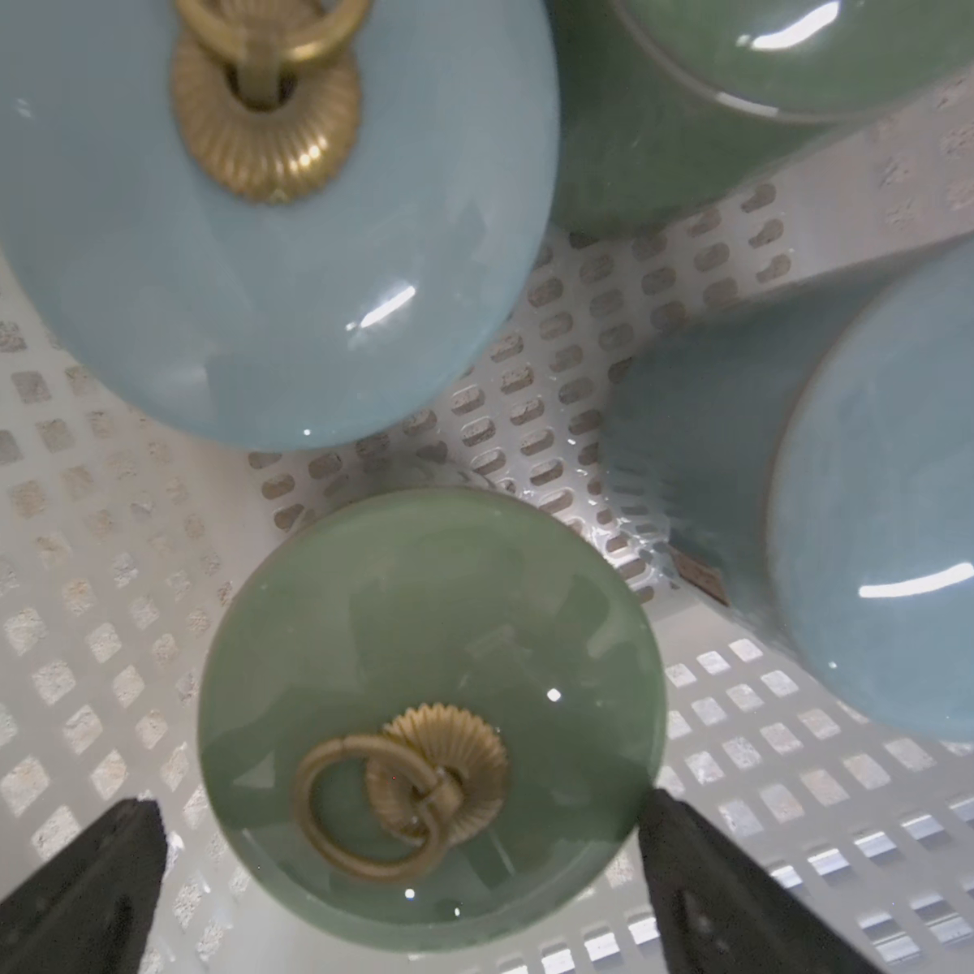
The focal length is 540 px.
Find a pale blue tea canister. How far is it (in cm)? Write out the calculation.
Location: (915, 448)
Opposite edges: (905, 255), (905, 728)
Size in pixels = 728 − 255 = 473 px
Actual size ≈ 7.2 cm
Distance from the camera = focal length × actual size ÷ size in pixels = 540 × 7.2 ÷ 473 = 8.2 cm
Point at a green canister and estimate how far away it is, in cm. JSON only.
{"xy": [704, 89], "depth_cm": 7.8}
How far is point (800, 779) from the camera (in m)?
0.137
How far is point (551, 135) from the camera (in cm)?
7.0
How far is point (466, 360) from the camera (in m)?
0.074
